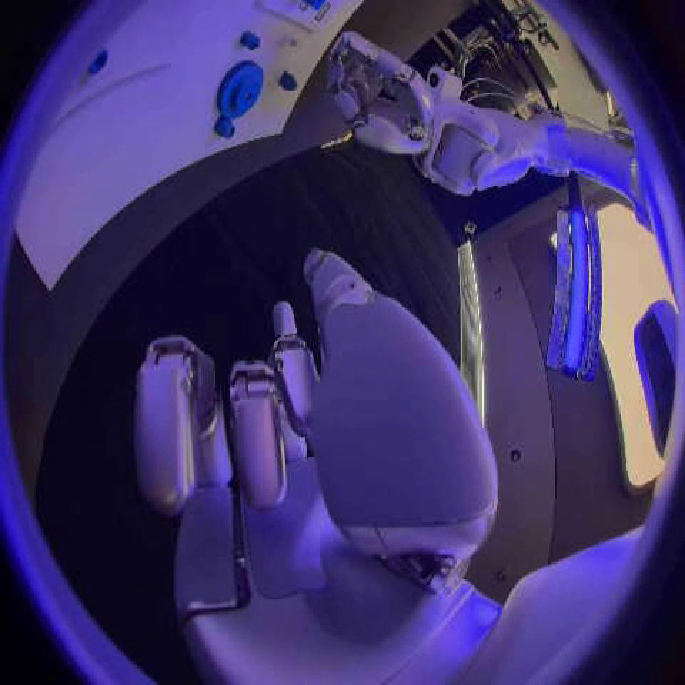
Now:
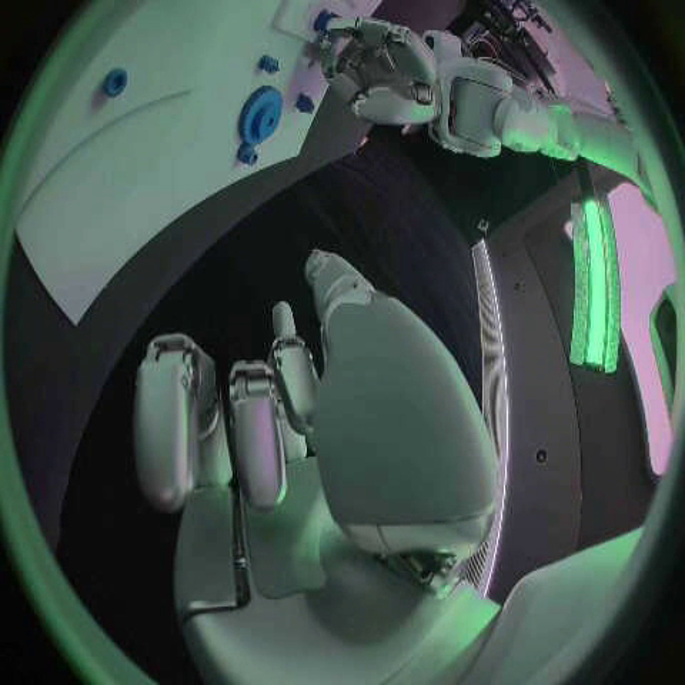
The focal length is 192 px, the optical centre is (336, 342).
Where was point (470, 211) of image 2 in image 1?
[458, 212]
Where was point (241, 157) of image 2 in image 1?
[219, 130]
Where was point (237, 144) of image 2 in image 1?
[215, 117]
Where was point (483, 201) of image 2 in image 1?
[472, 205]
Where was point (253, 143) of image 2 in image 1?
[231, 116]
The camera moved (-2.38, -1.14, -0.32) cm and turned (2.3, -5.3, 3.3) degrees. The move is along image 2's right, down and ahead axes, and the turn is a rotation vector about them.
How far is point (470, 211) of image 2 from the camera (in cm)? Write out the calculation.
Same point in image 1: (458, 212)
Lens distortion: too large to triangulate
Depth by eye ≈ 194.1 cm
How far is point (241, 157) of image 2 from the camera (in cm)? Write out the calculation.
Same point in image 1: (219, 130)
Lens distortion: too large to triangulate
Depth by eye ≈ 17.8 cm
